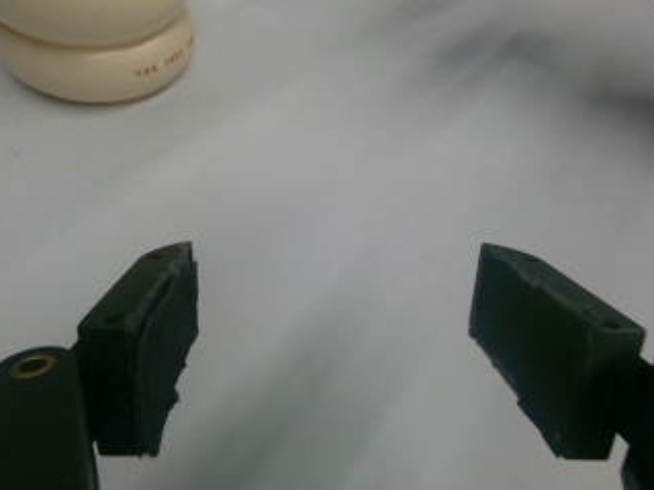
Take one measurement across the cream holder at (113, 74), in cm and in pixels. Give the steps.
Physical size: about 8.9 cm
Edge pixels: (3, 61), (189, 53)
Size in pixels = sqrt((189 - 3)^2 + (61 - 53)^2) = 186 px
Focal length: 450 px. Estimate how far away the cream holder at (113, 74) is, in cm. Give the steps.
Depth = focal length * physical size / size in pixels = 450 * 8.9 / 186 = 21.5 cm
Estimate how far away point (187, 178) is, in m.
0.215
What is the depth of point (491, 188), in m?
0.245
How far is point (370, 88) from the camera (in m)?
0.279
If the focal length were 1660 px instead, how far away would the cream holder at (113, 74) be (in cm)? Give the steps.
Depth = focal length * physical size / size in pixels = 1660 * 8.9 / 186 = 79.4 cm
